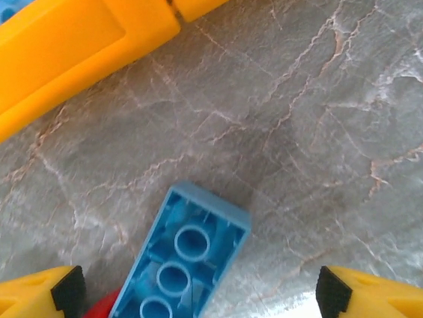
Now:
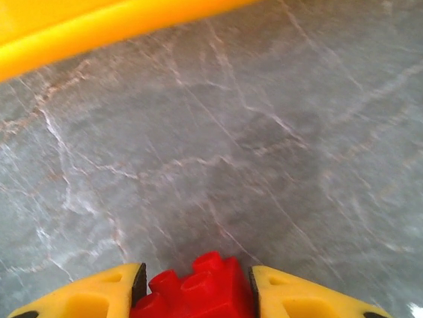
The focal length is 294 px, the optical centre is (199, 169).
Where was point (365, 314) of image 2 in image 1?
on the gripper
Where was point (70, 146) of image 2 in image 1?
[68, 177]
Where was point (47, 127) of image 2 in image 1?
[46, 167]
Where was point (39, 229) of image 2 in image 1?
[60, 251]
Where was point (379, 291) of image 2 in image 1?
[329, 220]
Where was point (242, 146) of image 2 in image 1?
[198, 141]
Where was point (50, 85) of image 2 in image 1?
[40, 133]
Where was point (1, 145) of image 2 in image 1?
[12, 192]
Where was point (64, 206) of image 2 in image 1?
[75, 226]
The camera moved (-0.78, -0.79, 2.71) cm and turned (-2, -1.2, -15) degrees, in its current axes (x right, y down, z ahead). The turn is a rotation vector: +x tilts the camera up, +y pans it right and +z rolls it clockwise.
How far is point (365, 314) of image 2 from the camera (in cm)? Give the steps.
In image 1: it moves with the camera, so can't triangulate
Depth by eye ≈ 6.2 cm
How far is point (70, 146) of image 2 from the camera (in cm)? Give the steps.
In image 1: (68, 177)
Lens distortion: small
With the camera's turn undone = (68, 177) rotated by (2, 1.2, 15) degrees = (79, 134)
Disparity in y = 134 − 146 = -12 px
Pixels from centre = 134 − 169 = -35 px
Depth = (focal length × move down − pixels from centre × move ahead) / disparity = (294 × (-0.79) − (-35) × 2.71) / (-12) = (-232.26 − (-94.85)) / (-12) = -137.41 / (-12) = 11.5 cm
